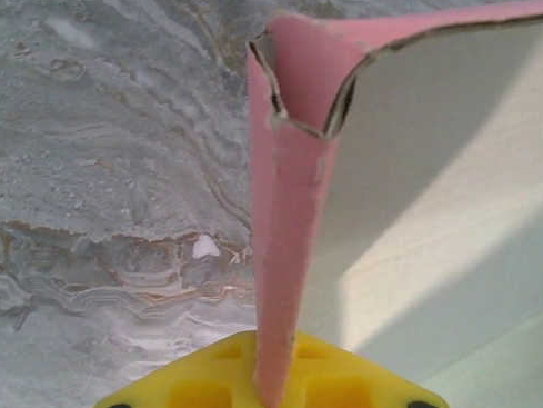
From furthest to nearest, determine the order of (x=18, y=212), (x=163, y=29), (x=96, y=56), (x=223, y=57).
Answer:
(x=223, y=57)
(x=163, y=29)
(x=96, y=56)
(x=18, y=212)

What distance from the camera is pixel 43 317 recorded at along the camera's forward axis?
279 millimetres

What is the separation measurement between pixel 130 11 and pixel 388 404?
0.327 m

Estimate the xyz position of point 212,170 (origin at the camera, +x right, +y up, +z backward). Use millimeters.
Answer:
(-46, 26, -340)

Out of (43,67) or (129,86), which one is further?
(129,86)

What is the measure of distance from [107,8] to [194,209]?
16.0cm

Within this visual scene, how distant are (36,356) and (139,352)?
0.217 feet

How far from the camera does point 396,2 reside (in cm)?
44.6

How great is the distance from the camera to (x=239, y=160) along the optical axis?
0.351 m

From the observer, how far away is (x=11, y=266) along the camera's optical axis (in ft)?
0.891

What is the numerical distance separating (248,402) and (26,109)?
0.925 feet

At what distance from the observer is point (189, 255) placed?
32.8 centimetres

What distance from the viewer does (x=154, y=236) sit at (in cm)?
31.6

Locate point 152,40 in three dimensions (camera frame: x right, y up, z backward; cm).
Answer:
(-8.9, 12.3, -32.2)

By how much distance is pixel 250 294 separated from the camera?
351 mm

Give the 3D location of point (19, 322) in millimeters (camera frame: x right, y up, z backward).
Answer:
(-160, -76, -272)

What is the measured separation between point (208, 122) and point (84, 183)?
103 millimetres

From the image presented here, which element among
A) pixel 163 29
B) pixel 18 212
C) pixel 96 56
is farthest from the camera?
pixel 163 29

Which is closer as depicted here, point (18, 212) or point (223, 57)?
point (18, 212)

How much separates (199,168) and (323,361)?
272 mm

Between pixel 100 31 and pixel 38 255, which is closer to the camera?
pixel 38 255

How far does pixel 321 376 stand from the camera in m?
0.071

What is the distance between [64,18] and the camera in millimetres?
293
